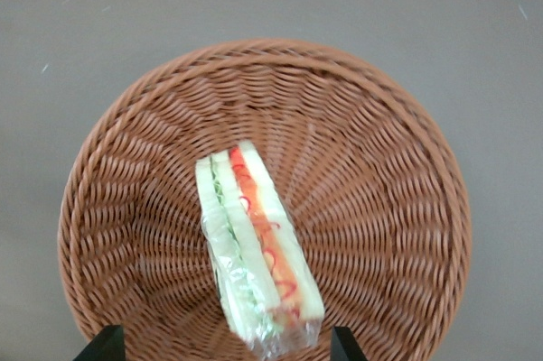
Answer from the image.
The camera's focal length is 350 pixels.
> The basket at column 117, row 197: left or right of the hand?
Left.
> What's the remaining forward stroke to the basket at column 117, row 197?
11.8 centimeters.
